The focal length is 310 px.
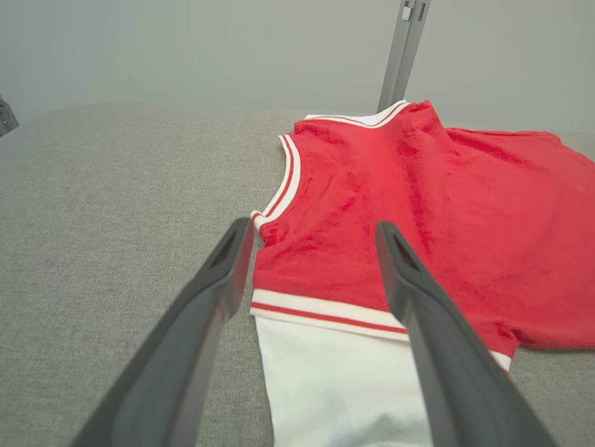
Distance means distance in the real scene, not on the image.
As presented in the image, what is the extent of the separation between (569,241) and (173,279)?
1.056ft

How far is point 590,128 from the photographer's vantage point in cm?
81.5

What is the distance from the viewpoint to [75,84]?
69.1 cm

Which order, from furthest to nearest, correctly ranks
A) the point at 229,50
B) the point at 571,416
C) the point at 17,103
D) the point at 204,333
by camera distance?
the point at 17,103 → the point at 229,50 → the point at 571,416 → the point at 204,333

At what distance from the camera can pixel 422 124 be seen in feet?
1.102

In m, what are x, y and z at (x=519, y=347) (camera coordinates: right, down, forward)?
(0.143, 0.080, 0.191)

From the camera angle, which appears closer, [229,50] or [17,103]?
[229,50]

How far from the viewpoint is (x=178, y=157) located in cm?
30.9

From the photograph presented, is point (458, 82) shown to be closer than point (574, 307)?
No

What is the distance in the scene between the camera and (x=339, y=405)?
0.155 m

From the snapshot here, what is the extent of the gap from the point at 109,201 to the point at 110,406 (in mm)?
242

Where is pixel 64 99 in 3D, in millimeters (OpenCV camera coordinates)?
(-569, -301, 711)

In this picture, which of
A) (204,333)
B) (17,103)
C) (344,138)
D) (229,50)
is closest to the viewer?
(204,333)

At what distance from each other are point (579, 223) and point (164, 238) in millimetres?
366

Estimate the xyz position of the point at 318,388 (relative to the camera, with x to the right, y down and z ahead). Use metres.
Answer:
(0.012, 0.089, 0.164)

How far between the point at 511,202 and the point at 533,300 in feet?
0.366

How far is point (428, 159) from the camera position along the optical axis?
297 millimetres

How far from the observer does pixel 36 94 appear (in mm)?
703

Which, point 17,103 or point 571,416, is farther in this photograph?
point 17,103

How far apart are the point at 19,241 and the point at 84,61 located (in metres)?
0.641

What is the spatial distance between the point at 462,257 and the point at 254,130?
0.267m

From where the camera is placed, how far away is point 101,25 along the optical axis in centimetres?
61.0

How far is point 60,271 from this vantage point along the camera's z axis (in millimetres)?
204
